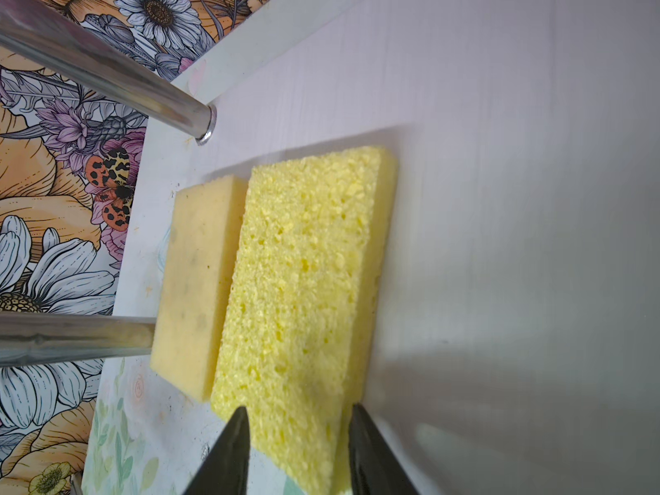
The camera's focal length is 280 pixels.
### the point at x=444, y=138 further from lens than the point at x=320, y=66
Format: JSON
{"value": false}

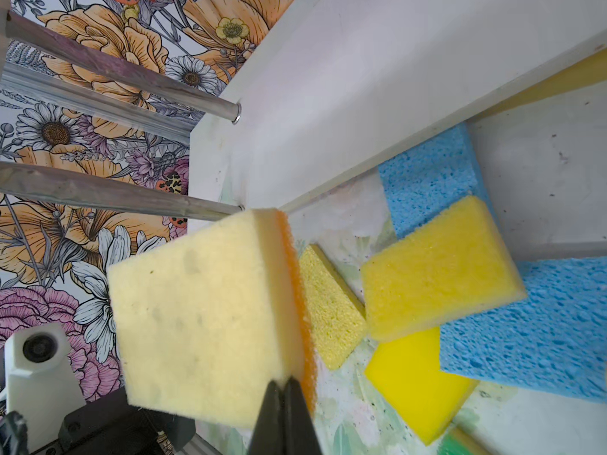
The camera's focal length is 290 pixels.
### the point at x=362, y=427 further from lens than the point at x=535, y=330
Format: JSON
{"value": true}

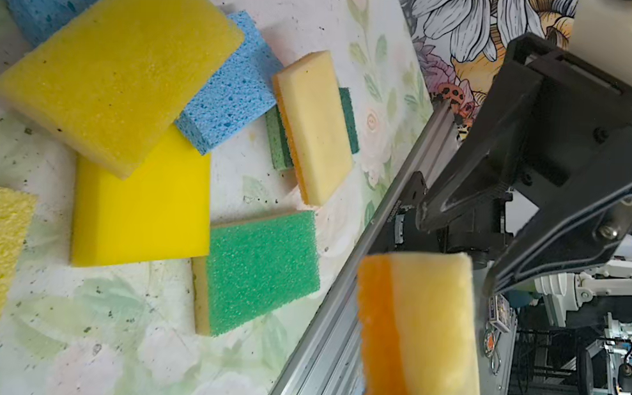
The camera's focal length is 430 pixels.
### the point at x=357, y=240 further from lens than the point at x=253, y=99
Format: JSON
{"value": true}

